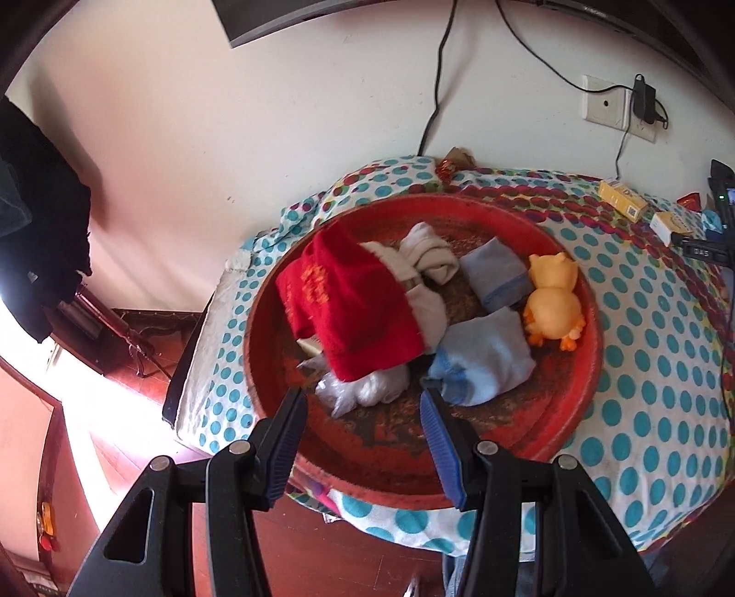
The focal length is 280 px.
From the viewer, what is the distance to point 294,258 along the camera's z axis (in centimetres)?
30.9

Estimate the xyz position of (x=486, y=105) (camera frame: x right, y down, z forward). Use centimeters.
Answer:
(19.4, -33.2, 31.8)

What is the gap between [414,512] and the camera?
0.166m

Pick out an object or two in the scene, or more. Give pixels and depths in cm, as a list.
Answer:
- red tray (592,358): 16.0 cm

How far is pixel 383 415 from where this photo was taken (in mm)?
216

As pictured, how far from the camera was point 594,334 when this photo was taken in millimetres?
170

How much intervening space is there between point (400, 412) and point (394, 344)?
70 millimetres

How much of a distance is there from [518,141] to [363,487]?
1.690 ft

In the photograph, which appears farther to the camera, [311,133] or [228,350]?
[228,350]

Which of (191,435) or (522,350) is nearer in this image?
(522,350)

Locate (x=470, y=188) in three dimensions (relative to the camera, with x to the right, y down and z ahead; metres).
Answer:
(0.156, -0.188, 0.360)

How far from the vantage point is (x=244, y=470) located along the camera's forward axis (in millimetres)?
67

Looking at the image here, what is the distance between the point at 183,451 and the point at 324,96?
121.5 centimetres

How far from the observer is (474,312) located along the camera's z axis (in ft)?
0.825

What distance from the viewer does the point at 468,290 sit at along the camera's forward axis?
0.269 m

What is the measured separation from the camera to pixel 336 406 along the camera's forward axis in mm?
202

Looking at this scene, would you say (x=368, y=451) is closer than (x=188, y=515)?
No

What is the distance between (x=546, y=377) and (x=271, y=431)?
0.711 feet
